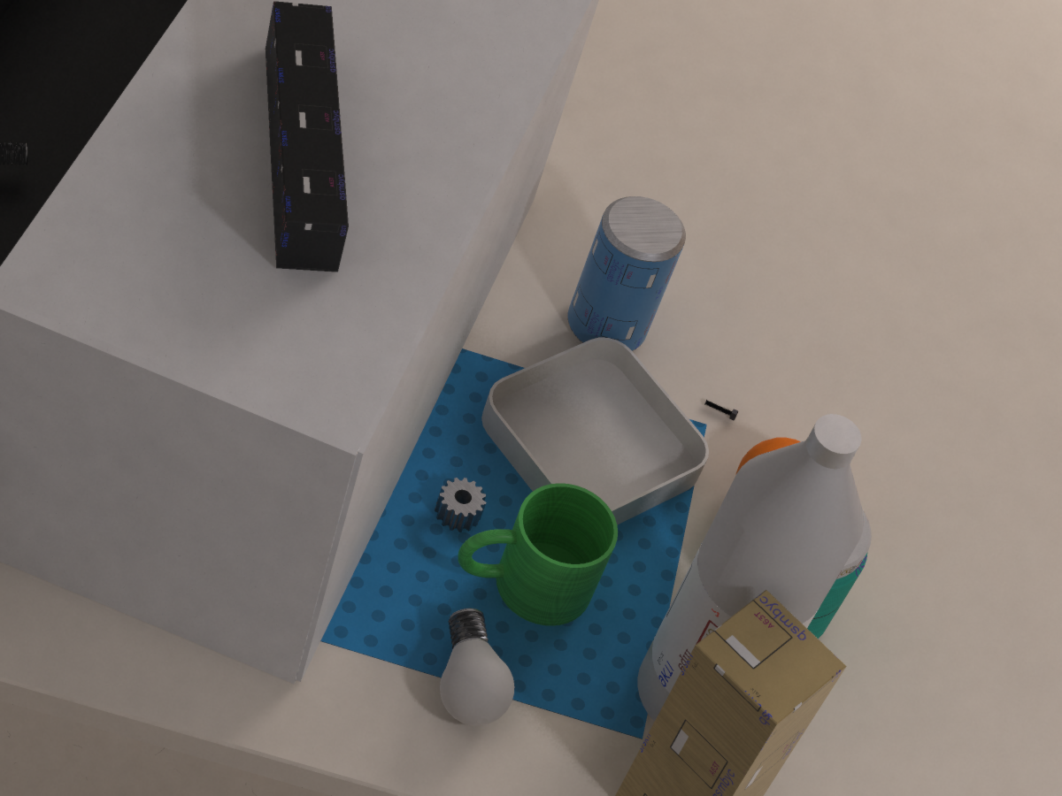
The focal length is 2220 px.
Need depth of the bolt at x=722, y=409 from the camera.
1.75 m from the camera.

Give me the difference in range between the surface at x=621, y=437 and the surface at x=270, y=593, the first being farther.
Around 0.26 m deeper.

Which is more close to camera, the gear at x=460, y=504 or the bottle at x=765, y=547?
Looks like the bottle.

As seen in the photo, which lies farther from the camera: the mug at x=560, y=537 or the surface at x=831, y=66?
That would be the surface at x=831, y=66.

